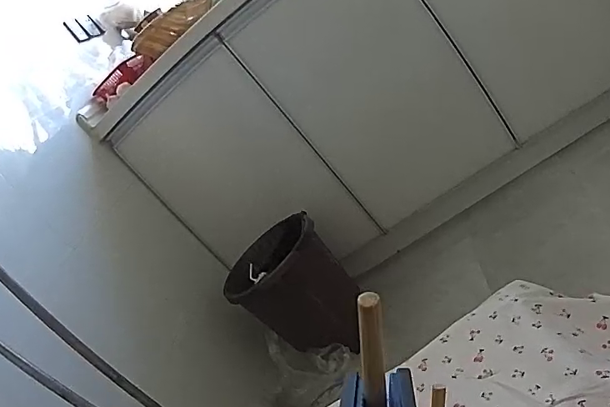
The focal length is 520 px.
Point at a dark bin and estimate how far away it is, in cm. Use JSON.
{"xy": [305, 296], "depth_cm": 107.1}
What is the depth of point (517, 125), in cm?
117.2
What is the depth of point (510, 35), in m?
1.046
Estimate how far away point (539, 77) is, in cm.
110.4
